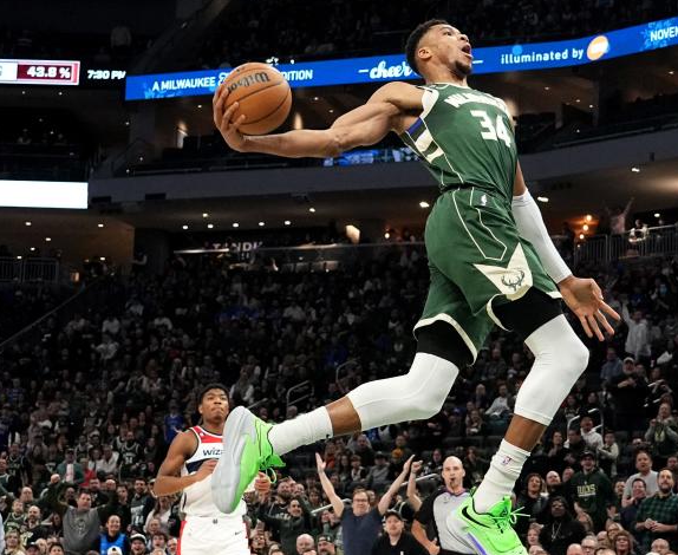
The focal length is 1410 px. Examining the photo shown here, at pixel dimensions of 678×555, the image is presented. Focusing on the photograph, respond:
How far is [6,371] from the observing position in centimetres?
3320

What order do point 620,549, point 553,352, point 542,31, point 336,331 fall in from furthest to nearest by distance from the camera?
point 542,31 → point 336,331 → point 620,549 → point 553,352

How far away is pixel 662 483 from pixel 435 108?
9.26 m

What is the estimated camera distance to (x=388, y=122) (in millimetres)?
5488

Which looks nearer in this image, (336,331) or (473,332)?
(473,332)

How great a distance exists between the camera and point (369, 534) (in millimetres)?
14737

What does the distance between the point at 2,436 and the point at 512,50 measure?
1569 cm

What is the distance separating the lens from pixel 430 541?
1354 centimetres

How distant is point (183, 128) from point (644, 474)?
29811 millimetres

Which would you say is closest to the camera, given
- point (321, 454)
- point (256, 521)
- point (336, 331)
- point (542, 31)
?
point (256, 521)

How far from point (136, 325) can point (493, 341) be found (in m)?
12.0

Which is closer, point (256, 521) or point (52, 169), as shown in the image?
point (256, 521)

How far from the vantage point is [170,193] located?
38.2m

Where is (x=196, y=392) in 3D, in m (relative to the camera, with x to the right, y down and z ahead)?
(-2.68, 2.17, 26.65)

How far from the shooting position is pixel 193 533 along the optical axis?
412 inches

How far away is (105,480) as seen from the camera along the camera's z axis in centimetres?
2239

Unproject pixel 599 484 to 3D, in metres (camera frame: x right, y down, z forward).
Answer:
(2.83, 2.25, 15.27)

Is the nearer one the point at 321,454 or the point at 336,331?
the point at 321,454

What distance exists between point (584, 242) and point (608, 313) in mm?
26498

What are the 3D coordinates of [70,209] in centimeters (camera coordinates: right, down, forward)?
(-744, -188, 3945)

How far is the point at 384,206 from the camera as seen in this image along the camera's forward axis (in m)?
38.5

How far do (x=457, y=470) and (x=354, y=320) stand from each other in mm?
18795

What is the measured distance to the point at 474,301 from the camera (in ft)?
17.7
